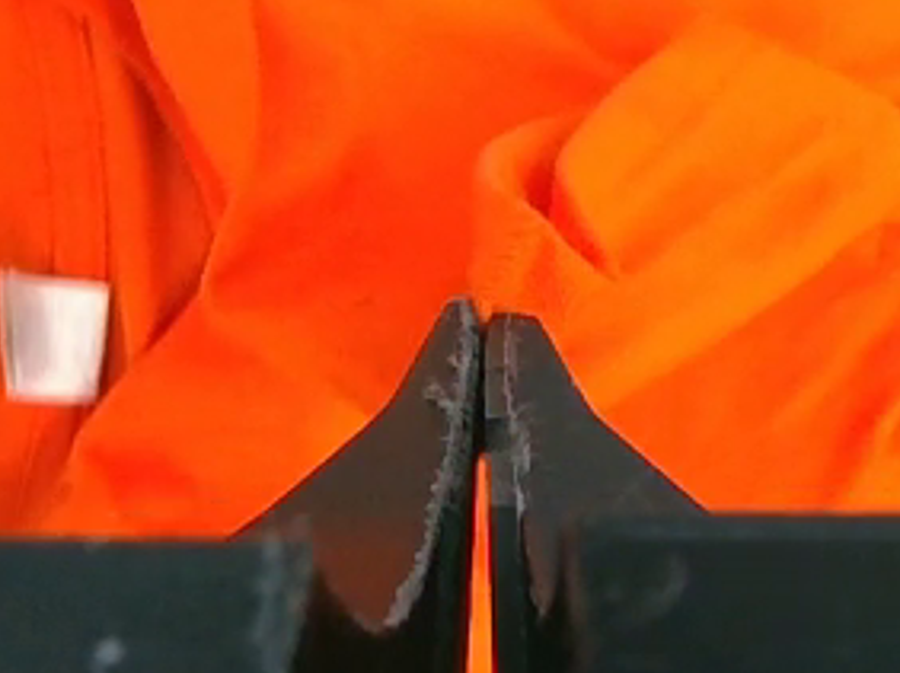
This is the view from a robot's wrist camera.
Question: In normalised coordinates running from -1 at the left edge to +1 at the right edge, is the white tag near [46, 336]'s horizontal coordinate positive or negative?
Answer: negative

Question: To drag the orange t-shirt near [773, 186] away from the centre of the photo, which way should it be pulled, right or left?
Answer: right

